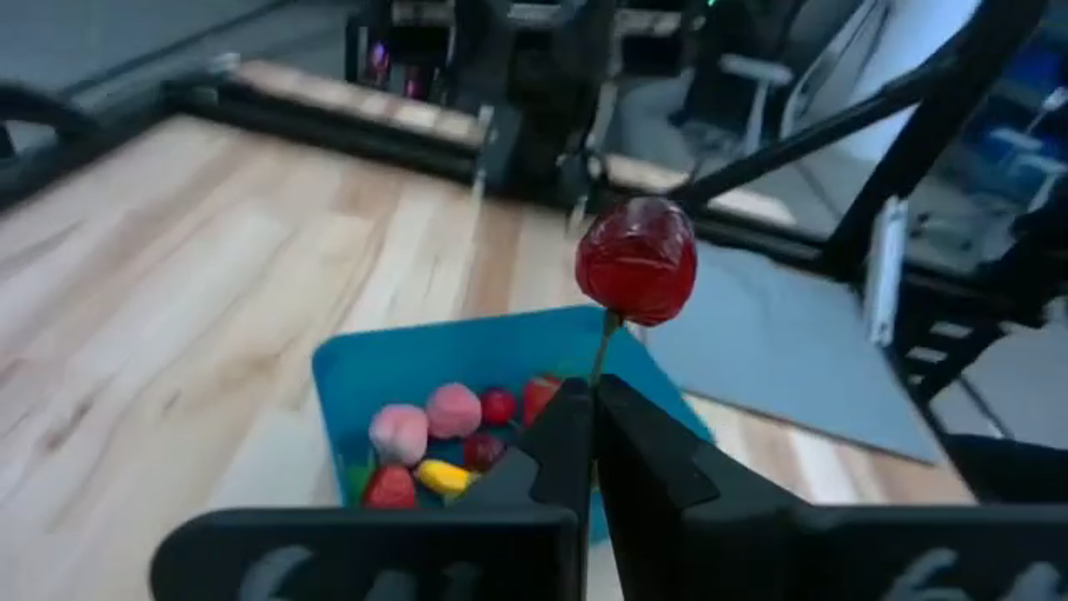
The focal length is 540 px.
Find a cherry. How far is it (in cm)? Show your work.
Position in the image: (634, 262)
Endpoints: (609, 308), (675, 206)
Apparent span = √((675 - 609)² + (308 - 206)²) = 121 px
True span ≈ 2.5 cm
Distance = focal length · true span / apparent span = 540 · 2.5 / 121 = 11.2 cm
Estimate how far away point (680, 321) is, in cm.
47.4
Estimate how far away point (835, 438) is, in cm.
41.0
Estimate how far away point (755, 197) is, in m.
0.708
